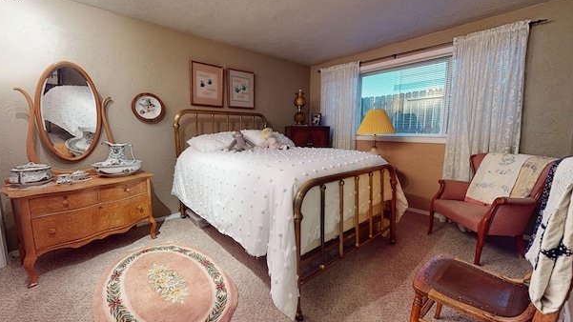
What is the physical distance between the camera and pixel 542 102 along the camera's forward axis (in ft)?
7.37

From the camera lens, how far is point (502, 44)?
234cm

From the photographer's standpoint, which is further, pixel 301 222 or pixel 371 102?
pixel 371 102

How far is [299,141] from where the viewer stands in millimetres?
3657

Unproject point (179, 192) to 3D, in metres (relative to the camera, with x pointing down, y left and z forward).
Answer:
(0.39, 1.30, 2.68)

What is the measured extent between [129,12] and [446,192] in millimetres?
3953

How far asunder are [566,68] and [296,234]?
3.02 m

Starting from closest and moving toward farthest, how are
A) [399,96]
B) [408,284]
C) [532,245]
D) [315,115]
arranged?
[532,245] < [408,284] < [399,96] < [315,115]

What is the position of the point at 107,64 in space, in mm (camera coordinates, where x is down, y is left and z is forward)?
(-1033, 1912, 2321)

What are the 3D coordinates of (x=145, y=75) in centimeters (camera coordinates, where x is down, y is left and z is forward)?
(-100, 166, 256)

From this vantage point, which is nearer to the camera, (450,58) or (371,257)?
(371,257)

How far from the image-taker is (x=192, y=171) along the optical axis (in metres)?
2.41

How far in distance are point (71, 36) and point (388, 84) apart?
3879 millimetres

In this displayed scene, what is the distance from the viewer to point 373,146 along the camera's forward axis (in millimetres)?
3424

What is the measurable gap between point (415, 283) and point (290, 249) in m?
0.64

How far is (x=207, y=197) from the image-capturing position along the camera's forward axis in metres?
2.12

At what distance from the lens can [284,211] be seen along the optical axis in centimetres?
129

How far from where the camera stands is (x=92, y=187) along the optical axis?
1.83 m

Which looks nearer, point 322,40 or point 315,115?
point 322,40

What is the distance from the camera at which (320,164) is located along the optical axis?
5.36 ft

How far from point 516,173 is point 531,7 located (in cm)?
168

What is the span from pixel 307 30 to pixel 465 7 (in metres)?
1.62

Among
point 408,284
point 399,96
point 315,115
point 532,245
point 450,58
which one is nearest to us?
point 532,245
